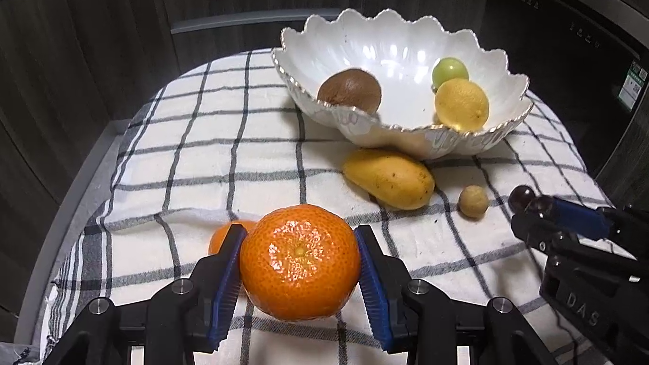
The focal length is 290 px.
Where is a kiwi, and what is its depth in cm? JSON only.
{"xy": [351, 88], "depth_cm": 25.4}
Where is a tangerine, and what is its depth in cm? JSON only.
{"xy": [299, 258], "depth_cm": 9.3}
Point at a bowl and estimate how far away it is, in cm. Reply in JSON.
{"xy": [391, 48], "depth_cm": 39.2}
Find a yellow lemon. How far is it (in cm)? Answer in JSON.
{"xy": [462, 108], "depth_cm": 24.0}
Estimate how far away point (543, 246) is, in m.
0.119
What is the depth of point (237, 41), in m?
0.845
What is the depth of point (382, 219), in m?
0.219
